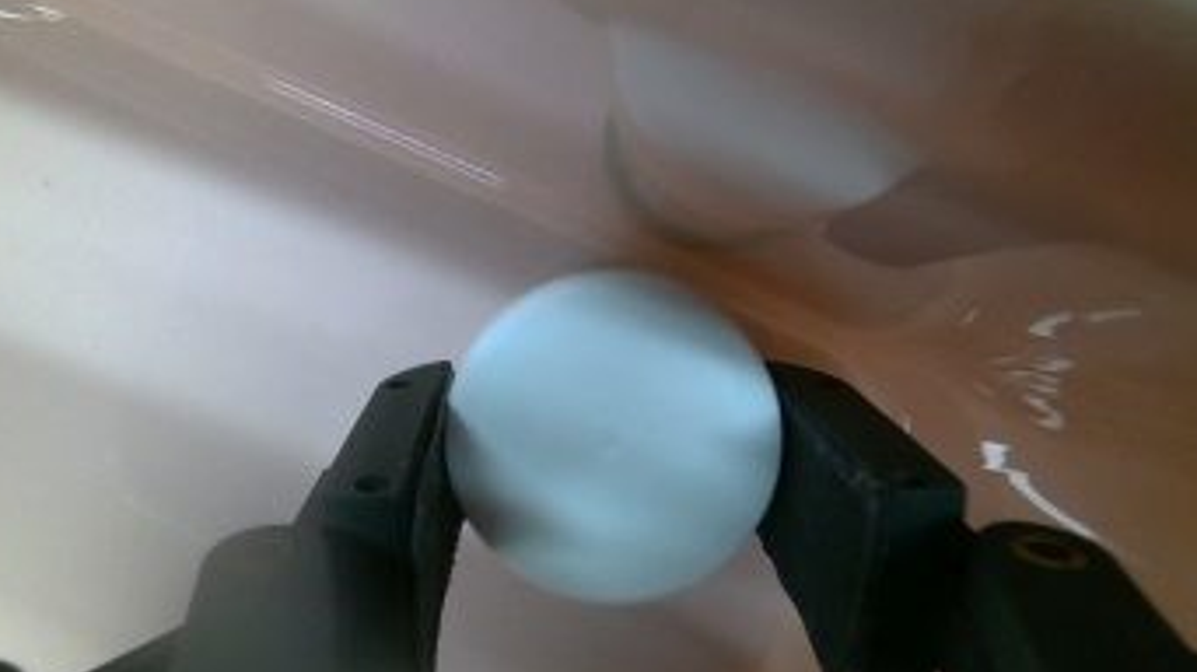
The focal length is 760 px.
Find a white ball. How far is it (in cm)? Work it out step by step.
Location: (614, 428)
Edge pixels: (449, 435), (778, 435)
Apparent size = 778 - 449 = 329 px
Real size ~ 3.9 cm
Distance from the camera = focal length * real size / apparent size = 760 * 3.9 / 329 = 9.0 cm
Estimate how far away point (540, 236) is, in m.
0.143
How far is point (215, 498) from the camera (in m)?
0.153
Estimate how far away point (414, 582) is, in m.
0.075
